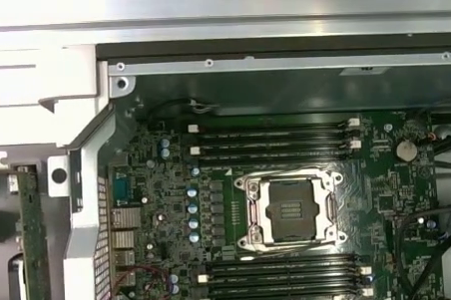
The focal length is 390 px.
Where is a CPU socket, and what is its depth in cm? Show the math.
Location: (290, 203)
Edges: (246, 213), (335, 207)
Size in pixels = sqrt((335 - 246)^2 + (213 - 207)^2) = 89 px
Actual size: about 8.4 cm
Distance from the camera = focal length * actual size / size in pixels = 390 * 8.4 / 89 = 36.8 cm
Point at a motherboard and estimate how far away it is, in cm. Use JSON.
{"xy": [254, 222], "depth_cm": 36.1}
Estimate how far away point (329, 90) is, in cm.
28.7
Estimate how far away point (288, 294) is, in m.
0.363
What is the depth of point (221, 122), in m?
0.368
